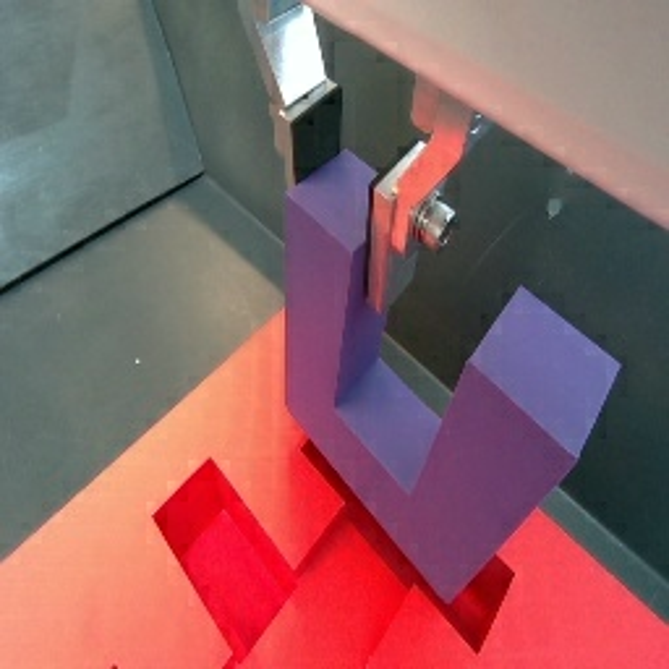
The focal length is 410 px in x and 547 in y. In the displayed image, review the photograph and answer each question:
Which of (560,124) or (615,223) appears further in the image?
(615,223)

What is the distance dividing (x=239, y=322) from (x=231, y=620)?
0.168m

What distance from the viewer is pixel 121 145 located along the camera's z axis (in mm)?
393

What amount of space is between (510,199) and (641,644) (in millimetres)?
175

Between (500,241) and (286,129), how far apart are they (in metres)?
0.173

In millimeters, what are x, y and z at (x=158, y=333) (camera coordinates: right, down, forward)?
(-133, 0, 319)

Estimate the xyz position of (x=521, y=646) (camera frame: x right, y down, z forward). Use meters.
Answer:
(0.080, 0.097, 0.166)

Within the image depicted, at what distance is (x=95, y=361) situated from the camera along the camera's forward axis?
30.2 centimetres

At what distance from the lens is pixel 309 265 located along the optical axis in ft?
0.469

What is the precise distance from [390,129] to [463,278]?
0.307ft

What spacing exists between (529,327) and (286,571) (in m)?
0.136

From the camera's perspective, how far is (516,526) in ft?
0.401

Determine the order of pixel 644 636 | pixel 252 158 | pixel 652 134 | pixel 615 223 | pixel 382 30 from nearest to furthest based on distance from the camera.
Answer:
pixel 652 134
pixel 382 30
pixel 644 636
pixel 615 223
pixel 252 158

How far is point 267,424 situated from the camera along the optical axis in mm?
218

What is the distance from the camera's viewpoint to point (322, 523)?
0.626ft

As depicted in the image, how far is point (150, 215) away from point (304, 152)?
0.311 meters

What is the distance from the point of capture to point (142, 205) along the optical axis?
0.398 meters

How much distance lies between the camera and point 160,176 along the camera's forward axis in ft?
1.343

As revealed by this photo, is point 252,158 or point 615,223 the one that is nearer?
point 615,223

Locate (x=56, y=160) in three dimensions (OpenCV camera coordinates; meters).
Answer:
(-0.243, -0.117, 0.362)

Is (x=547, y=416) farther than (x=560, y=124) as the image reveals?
Yes

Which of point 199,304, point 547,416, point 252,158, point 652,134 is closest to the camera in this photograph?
point 652,134

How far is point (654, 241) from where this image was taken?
0.203 metres
